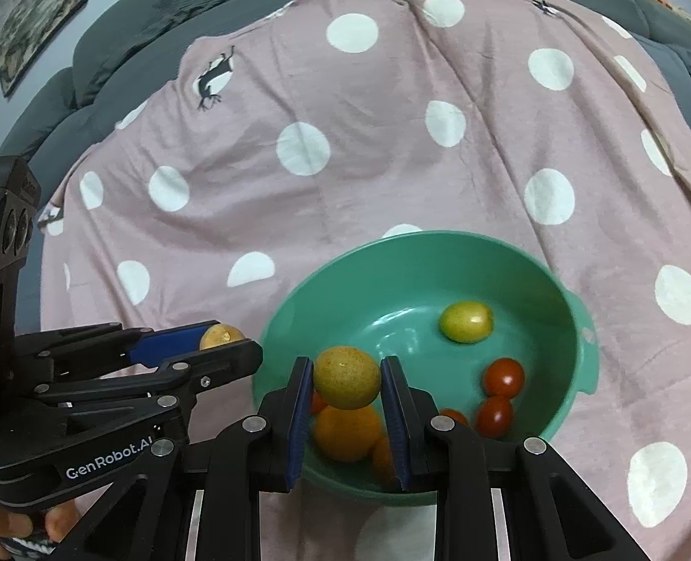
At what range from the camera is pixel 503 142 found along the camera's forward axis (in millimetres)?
332

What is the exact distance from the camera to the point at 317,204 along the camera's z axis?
1.314 ft

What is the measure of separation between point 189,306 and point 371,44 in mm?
427

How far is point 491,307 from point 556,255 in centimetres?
13.1

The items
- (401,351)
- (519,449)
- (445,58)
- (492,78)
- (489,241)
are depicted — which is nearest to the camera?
(519,449)

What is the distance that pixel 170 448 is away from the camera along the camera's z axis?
6.3 cm

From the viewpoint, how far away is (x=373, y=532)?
148 millimetres

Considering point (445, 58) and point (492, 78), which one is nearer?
point (492, 78)

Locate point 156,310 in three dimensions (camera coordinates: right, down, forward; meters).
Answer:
(-0.272, 0.042, 0.388)

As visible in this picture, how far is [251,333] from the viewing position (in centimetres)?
33.0

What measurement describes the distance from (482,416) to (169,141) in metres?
0.484

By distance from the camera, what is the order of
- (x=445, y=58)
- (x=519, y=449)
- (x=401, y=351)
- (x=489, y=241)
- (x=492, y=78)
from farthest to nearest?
(x=445, y=58), (x=492, y=78), (x=401, y=351), (x=489, y=241), (x=519, y=449)

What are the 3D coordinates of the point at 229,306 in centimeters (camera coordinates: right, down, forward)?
(-14.5, 3.3, 37.0)

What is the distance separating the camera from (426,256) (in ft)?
0.839

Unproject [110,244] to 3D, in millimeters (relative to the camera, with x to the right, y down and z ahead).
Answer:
(-382, -60, 396)

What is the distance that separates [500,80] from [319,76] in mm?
239

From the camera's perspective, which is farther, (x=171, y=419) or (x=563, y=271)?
(x=563, y=271)

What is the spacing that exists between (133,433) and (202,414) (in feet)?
0.771

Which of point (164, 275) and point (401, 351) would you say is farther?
point (164, 275)

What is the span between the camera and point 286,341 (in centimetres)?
23.1

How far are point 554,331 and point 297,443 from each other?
0.170 metres

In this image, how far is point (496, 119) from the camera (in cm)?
33.2

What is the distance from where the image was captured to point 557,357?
0.152 m
